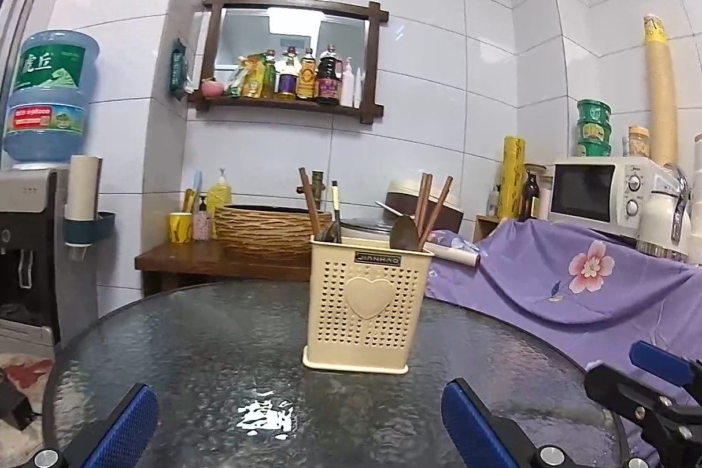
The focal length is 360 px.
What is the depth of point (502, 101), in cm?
132.0
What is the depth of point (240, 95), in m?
1.20
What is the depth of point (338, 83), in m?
1.19
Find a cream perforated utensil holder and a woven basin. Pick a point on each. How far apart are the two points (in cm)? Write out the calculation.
Cream perforated utensil holder: at (368, 306), depth ≈ 40.5 cm
Woven basin: at (266, 236), depth ≈ 100.0 cm
Difference in the image plane ≈ 23.6 cm
Depth difference = 100.0 − 40.5 = 59.5 cm
Total distance = √(difference in the image plane² + depth difference²) = √(23.6² + 59.5²) = 64.0 cm
